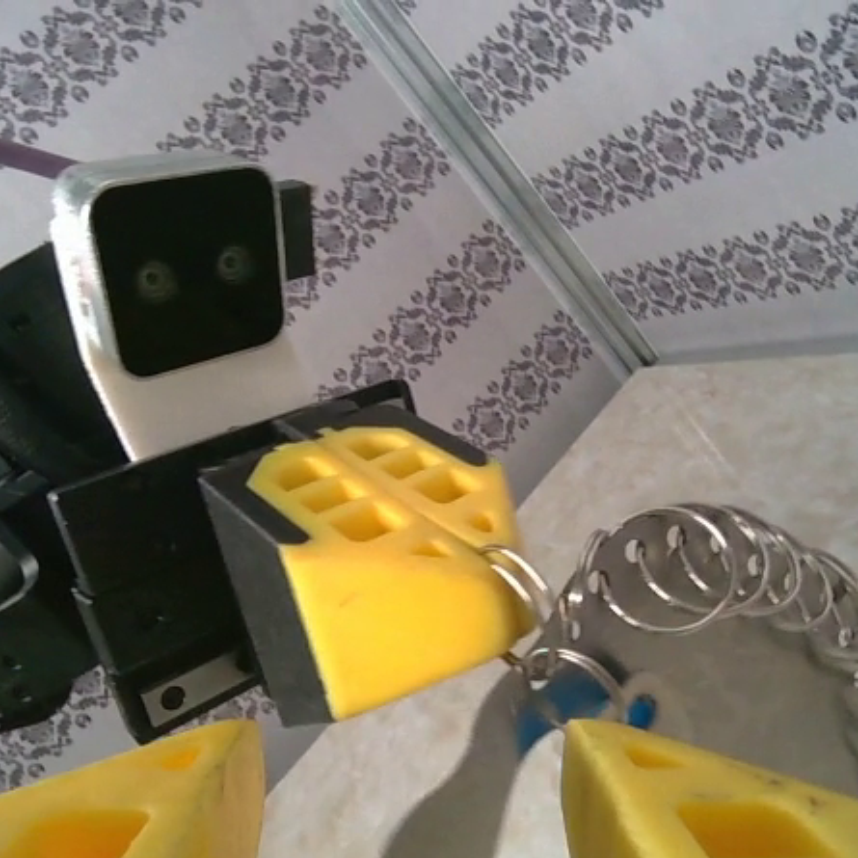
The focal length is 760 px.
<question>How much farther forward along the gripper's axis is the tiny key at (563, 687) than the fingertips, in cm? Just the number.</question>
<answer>2.8</answer>
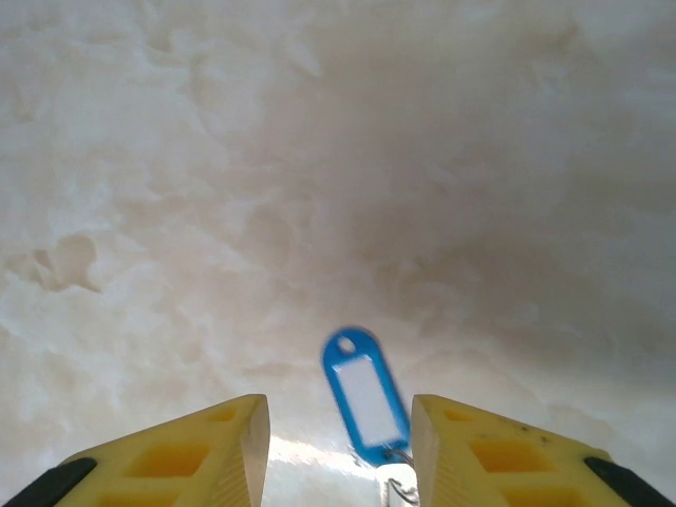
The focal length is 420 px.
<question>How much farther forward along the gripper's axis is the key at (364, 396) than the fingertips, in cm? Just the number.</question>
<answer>4.3</answer>
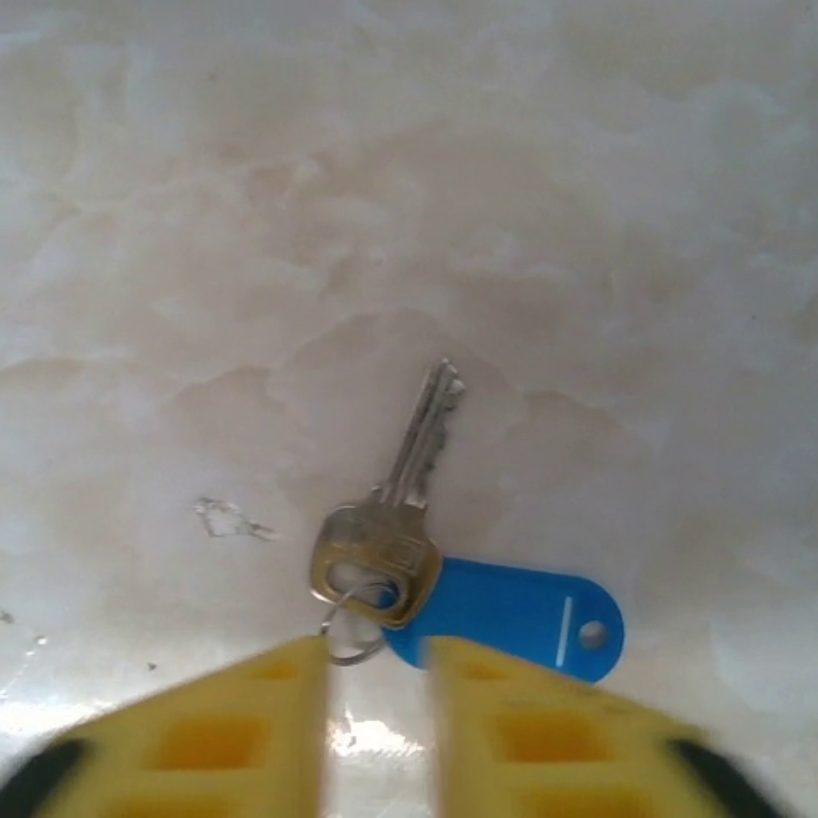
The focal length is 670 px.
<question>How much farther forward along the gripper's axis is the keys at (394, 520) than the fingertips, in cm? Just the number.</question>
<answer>4.2</answer>
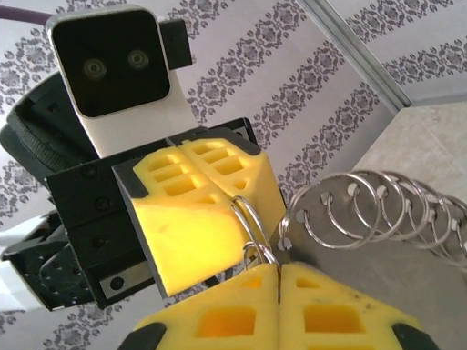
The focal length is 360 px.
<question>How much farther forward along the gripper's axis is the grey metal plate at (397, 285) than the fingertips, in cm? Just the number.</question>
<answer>1.4</answer>
